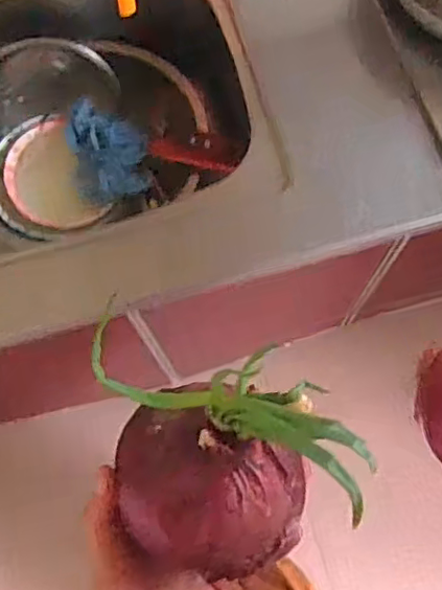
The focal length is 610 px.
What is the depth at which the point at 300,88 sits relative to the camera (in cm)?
81.9

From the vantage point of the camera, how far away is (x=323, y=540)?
118.2 cm

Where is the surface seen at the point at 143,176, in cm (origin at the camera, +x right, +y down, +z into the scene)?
(-9.5, -14.6, 74.9)

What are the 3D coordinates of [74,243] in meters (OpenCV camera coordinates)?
(-0.184, -0.066, 0.775)

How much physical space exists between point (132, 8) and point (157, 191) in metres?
0.217

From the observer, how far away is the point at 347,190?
81.3 cm

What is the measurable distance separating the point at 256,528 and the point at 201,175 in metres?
0.495

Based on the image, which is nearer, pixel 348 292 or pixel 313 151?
pixel 313 151

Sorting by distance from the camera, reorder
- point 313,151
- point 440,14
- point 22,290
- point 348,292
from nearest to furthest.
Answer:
1. point 440,14
2. point 22,290
3. point 313,151
4. point 348,292

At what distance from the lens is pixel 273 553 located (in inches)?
13.72

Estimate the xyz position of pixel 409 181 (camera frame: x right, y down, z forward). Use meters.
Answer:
(0.239, -0.144, 0.768)

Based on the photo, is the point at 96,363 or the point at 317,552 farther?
the point at 317,552

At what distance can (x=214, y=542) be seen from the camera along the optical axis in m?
0.336

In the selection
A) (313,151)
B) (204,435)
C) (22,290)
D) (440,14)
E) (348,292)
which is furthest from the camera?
(348,292)

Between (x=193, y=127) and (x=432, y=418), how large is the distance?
49.7 cm

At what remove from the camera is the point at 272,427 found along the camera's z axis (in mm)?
291

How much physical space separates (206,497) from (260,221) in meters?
0.545

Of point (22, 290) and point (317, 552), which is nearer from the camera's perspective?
point (22, 290)

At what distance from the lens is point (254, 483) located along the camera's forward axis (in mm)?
343

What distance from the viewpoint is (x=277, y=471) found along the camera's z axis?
1.150 ft

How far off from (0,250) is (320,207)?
1.363ft

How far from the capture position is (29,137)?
77.1cm

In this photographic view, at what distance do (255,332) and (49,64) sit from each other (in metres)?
0.630
